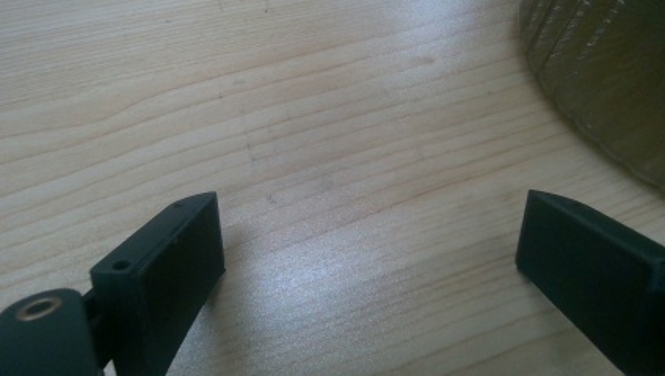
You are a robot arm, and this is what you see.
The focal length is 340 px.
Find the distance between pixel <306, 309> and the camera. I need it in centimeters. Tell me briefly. Somewhere near 10 cm.
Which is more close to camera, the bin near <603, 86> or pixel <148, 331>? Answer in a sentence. Pixel <148, 331> is the nearer one.
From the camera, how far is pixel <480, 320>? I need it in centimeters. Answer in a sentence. It's about 10 cm away.
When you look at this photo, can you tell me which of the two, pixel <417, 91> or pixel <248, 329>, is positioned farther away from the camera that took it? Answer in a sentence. Pixel <417, 91> is further.
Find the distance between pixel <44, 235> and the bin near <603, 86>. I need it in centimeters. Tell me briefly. ~19 cm
